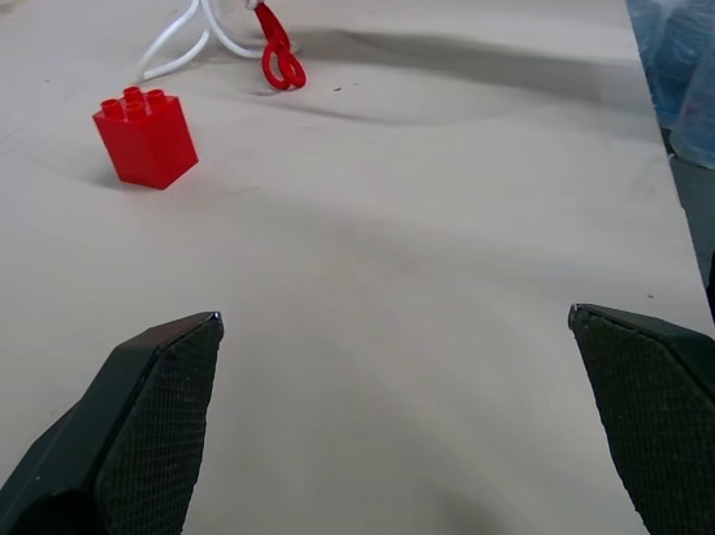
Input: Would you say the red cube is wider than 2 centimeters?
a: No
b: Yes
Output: b
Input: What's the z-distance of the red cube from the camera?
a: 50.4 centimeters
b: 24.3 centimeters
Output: b
